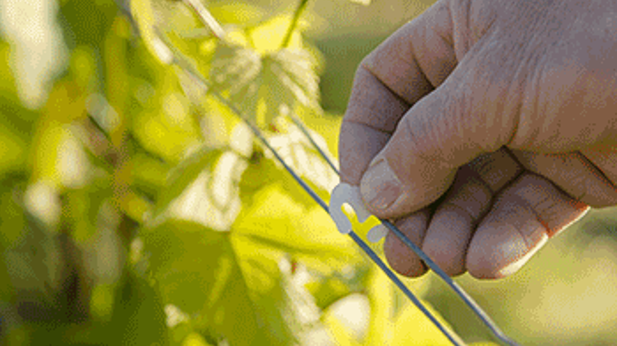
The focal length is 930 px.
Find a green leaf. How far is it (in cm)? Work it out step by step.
Position in the image: (230, 292)
Endpoints: (151, 228), (296, 343)
Size in the image = sqrt((296 - 151)^2 + (343 - 228)^2) = 185 px
Actual size: about 7.5 cm
Depth = focal length * actual size / size in the image = 930 * 7.5 / 185 = 37.7 cm
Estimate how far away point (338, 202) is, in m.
0.394
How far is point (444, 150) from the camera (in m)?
0.390
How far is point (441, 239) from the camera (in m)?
0.419
